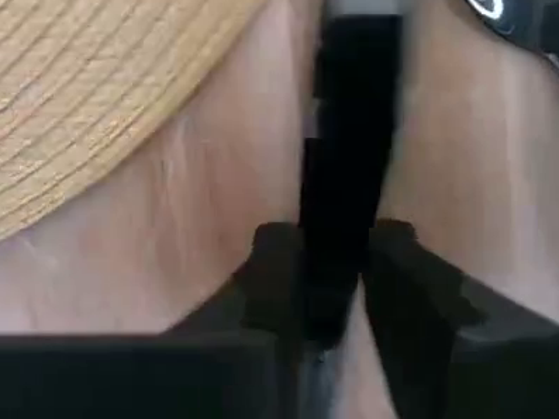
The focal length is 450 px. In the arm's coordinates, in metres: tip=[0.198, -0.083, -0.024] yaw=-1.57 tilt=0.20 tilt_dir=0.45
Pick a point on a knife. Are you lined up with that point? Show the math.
Knife: pixel (349, 124)
Where the gripper would land: (331, 242)
Offset right in the picture ~ 0.003 m
Offset up in the picture ~ 0.029 m
Picture right, in the arm's axes = (cos(yaw), sin(yaw)) = (cos(-1.57), sin(-1.57)) = (0.001, -1.000)
Picture up, in the arm's axes = (-sin(yaw), cos(yaw)) = (1.000, 0.001)
Move = offset right * picture right + offset up * picture up = 0.003 * (0.001, -1.000) + 0.029 * (1.000, 0.001) = (0.029, -0.003) m
Goal = tip + move = (0.198, -0.083) + (0.029, -0.003) = (0.227, -0.086) m
Length of the move = sqrt(0.029**2 + (-0.003)**2) = 0.029 m
Lined up (within 0.02 m)? 0.029 >= 0.02, so no
